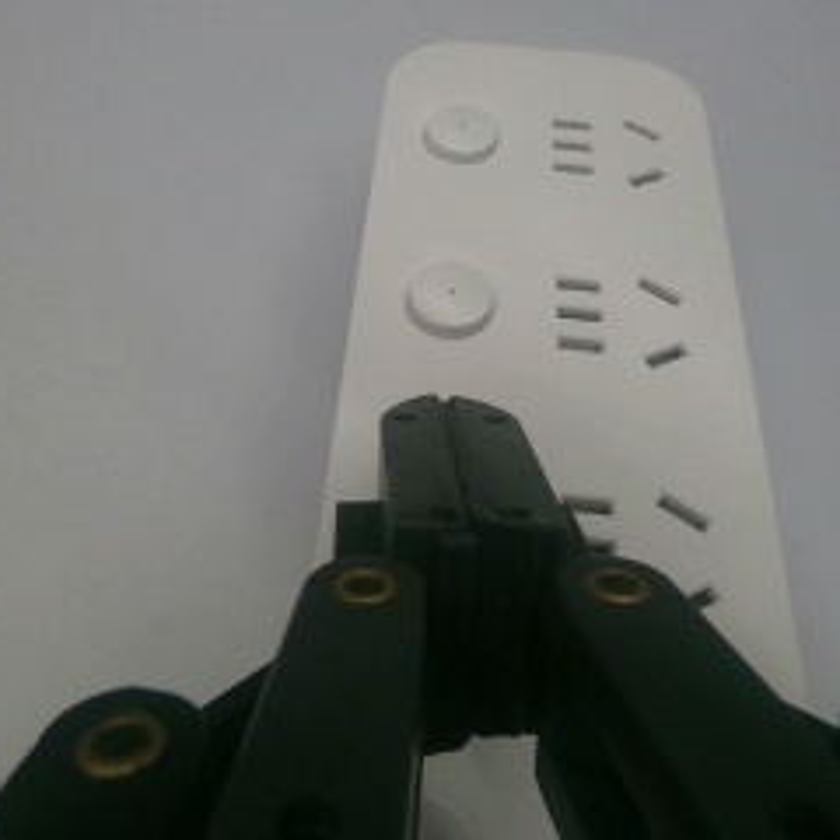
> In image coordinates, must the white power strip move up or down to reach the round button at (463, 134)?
up
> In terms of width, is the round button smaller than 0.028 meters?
Yes.
